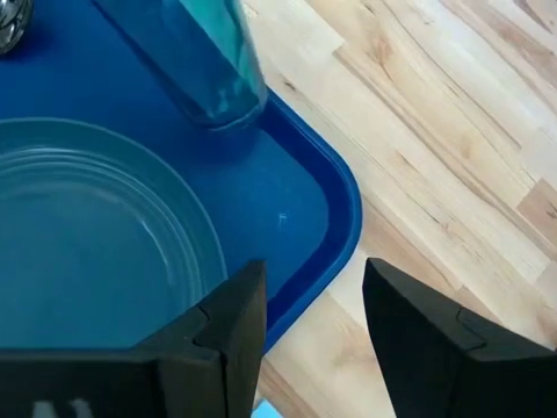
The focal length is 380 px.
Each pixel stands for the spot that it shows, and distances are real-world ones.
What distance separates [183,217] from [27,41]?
20.2 cm

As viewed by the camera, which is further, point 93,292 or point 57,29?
point 57,29

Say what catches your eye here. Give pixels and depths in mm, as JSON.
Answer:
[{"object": "plate", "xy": [45, 245], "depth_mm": 267}]

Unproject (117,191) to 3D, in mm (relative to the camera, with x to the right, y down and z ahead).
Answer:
(-118, -13, 277)

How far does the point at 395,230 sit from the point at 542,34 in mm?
268

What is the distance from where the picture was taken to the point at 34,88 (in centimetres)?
29.7

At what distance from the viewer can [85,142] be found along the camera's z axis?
0.264 meters

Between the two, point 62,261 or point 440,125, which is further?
point 440,125

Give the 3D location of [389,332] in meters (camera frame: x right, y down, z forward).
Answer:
(0.025, 0.028, 0.085)

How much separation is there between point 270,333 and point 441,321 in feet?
0.672

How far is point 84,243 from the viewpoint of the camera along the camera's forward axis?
0.890 ft

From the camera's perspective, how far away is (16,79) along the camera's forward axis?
0.973ft

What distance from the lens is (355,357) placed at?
0.922 feet

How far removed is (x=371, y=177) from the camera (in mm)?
318

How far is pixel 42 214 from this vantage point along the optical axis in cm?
27.0

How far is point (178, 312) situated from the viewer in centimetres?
26.9

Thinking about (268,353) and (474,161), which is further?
(474,161)

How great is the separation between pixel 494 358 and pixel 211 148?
273 millimetres
